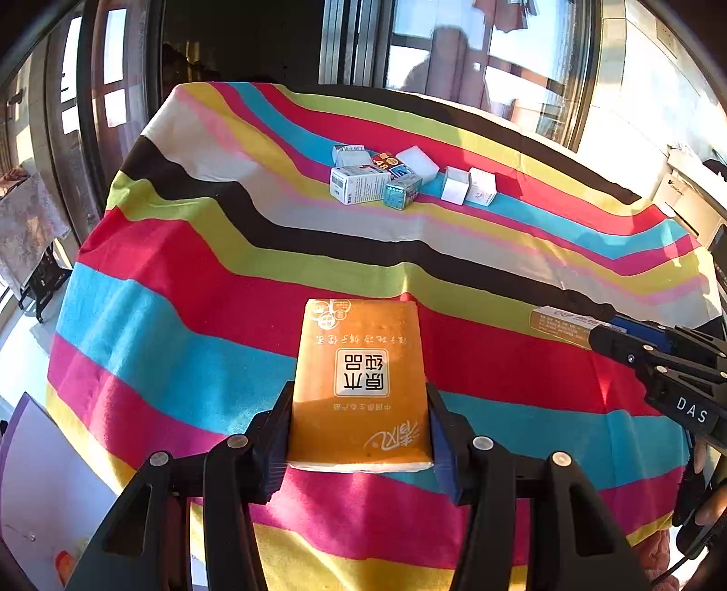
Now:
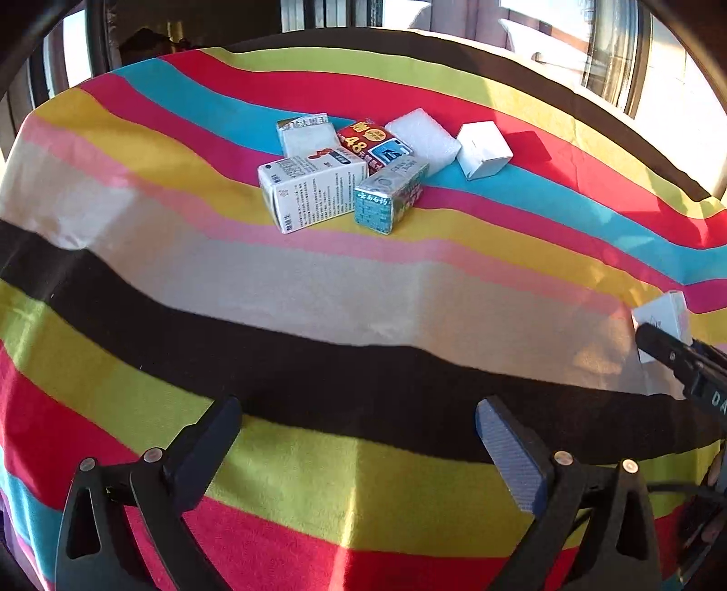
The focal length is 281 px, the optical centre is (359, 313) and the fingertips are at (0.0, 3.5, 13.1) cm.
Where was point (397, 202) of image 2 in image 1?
[407, 193]
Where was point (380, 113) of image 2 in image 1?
[392, 148]
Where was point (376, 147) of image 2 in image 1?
[393, 167]
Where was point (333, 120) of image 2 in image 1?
[366, 150]
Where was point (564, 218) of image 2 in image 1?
[503, 213]
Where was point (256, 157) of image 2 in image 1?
[319, 166]
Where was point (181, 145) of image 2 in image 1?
[277, 145]
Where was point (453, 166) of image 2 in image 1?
[435, 180]
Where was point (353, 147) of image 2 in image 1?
[380, 166]
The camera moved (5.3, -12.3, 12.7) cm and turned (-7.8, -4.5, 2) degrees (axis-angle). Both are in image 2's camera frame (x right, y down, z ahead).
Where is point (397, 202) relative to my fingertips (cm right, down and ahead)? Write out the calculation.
Same point in image 1: (407, 193)
Lens distortion: too large to triangulate
Depth ~ 16.6 cm
Right of the camera ~ 2.4 cm
Down from the camera ~ -7.0 cm
Offset = (right, down, depth) - fingertips = (2.4, -7.0, 16.6) - (0.0, 3.5, 13.1) = (2.4, -10.5, 3.5) cm
Between the fingers? no
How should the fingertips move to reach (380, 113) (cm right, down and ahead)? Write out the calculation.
Same point in image 1: (392, 148)
Lens distortion: too large to triangulate
Depth ~ 23.5 cm
Right of the camera ~ 2.2 cm
Down from the camera ~ -20.5 cm
Offset = (right, down, depth) - fingertips = (2.2, -20.5, 23.5) - (0.0, 3.5, 13.1) = (2.2, -24.0, 10.4) cm
Between the fingers? no
